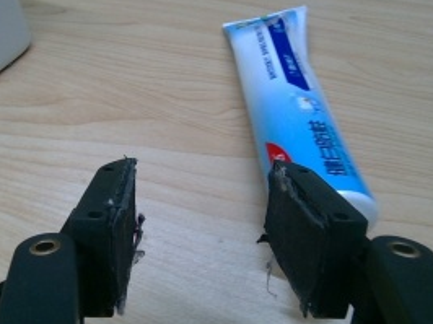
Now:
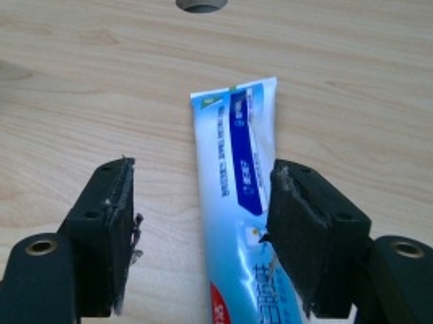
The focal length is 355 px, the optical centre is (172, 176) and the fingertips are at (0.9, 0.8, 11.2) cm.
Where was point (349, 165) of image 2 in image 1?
[377, 78]
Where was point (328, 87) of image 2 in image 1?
[351, 21]
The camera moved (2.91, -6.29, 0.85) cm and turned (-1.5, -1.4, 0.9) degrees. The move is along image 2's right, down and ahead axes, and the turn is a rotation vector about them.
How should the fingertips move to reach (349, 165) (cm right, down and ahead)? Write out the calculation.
Match in image 1: (377, 78)
Lens distortion: small
With the camera's turn undone = (377, 78) rotated by (1.5, 1.4, -0.9) degrees = (389, 63)
Shift in y = 63 - 165 = -102 px
Pixels from centre = 63 - 176 = -113 px
Depth = (focal length * move down - pixels from centre * move ahead) / shift = (355 * (-6.29) - (-113) * 0.85) / (-102) = (-2232.95 - (-96.05)) / (-102) = -2136.9 / (-102) = 20.9 cm
Right of the camera = (x - centre x) * depth / focal length = (349 - 172) * 20.9 / 355 = 10.4 cm
Down from the camera = (y - centre y) * depth / focal length = (165 - 176) * 20.9 / 355 = -0.6 cm
Offset = (right, down, depth) - fingertips = (10.4, -0.6, 20.9) - (0.9, 0.8, 11.2) = (9.5, -1.4, 9.7) cm
Between the fingers? no
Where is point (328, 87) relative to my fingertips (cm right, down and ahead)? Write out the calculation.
Match in image 1: (351, 21)
Lens distortion: small
With the camera's turn undone = (351, 21) rotated by (1.5, 1.4, -0.9) degrees = (362, 5)
Shift in y = 5 - 87 = -82 px
Pixels from centre = 5 - 176 = -171 px
Depth = (focal length * move down - pixels from centre * move ahead) / shift = (355 * (-6.29) - (-171) * 0.85) / (-82) = (-2232.95 - (-145.35)) / (-82) = -2087.6 / (-82) = 25.5 cm
Right of the camera = (x - centre x) * depth / focal length = (328 - 172) * 25.5 / 355 = 11.2 cm
Down from the camera = (y - centre y) * depth / focal length = (87 - 176) * 25.5 / 355 = -6.4 cm
Offset = (right, down, depth) - fingertips = (11.2, -6.4, 25.5) - (0.9, 0.8, 11.2) = (10.3, -7.2, 14.3) cm
Between the fingers? no
